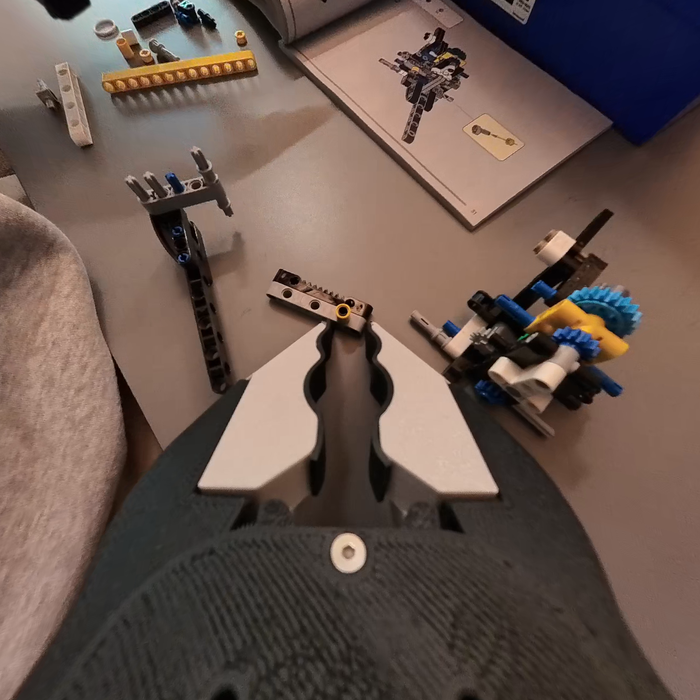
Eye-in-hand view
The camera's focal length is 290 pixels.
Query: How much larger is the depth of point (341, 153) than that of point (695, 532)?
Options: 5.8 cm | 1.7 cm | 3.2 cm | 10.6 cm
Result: 5.8 cm
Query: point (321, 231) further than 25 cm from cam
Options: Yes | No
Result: No
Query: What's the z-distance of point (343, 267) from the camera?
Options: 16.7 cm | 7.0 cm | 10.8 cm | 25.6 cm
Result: 16.7 cm
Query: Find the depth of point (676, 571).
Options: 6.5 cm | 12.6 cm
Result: 12.6 cm
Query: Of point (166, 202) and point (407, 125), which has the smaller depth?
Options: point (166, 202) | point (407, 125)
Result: point (166, 202)
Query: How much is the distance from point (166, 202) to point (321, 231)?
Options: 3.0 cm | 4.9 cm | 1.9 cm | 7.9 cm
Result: 7.9 cm
